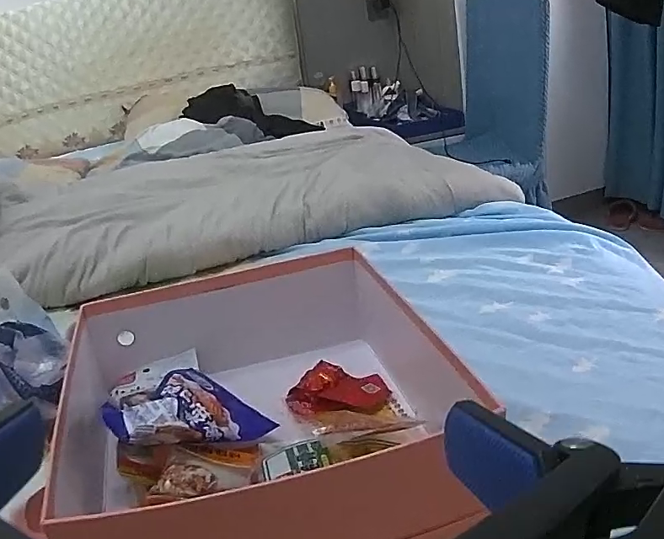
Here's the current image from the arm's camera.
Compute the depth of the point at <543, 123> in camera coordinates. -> Approximately 171.4 cm.
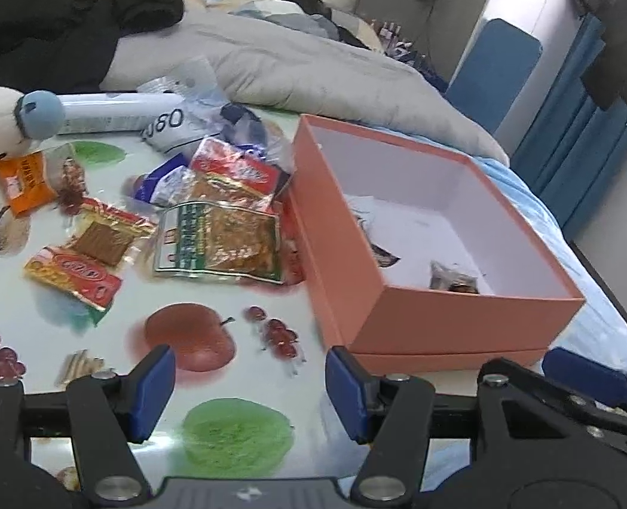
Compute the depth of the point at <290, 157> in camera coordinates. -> Approximately 59.5 cm.
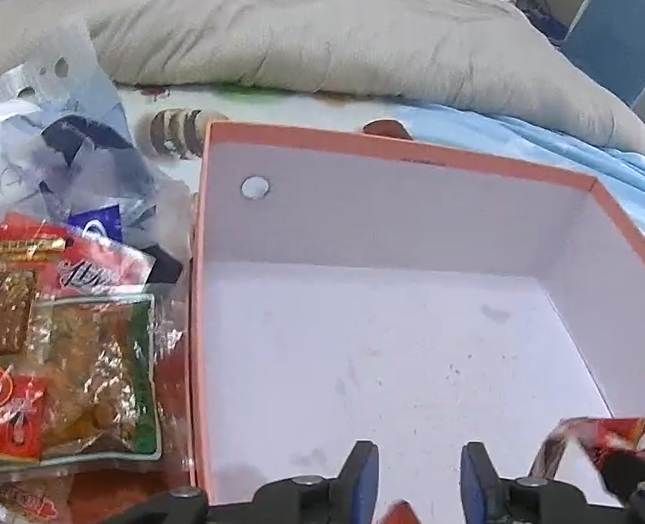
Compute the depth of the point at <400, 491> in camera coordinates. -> Approximately 30.0 cm.
